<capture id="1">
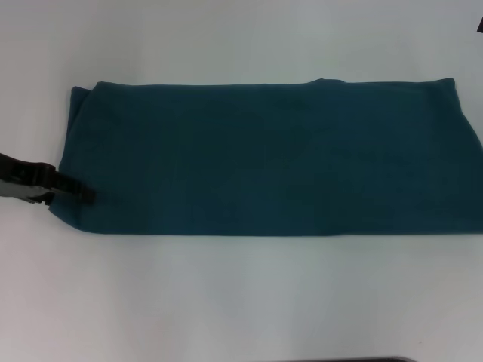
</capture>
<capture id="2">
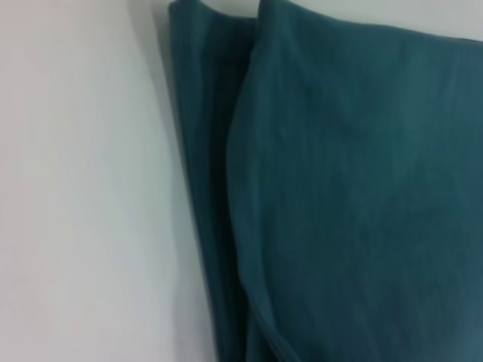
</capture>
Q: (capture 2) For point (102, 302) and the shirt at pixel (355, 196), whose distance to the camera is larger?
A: Looking at point (102, 302) and the shirt at pixel (355, 196), the one further back is the shirt at pixel (355, 196).
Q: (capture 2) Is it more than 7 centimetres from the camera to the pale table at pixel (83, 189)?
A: Yes.
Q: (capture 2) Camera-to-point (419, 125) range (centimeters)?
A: Point (419, 125) has a depth from the camera of 27.9 centimetres.
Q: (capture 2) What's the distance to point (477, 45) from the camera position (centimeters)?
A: Point (477, 45) is at a depth of 33.7 centimetres.
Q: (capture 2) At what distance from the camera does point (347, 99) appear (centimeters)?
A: Looking through the camera, point (347, 99) is about 24.7 centimetres away.
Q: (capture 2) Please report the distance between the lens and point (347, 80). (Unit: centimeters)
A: The depth of point (347, 80) is 25.0 centimetres.
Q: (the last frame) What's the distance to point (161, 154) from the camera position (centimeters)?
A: Point (161, 154) has a depth from the camera of 19.4 centimetres.
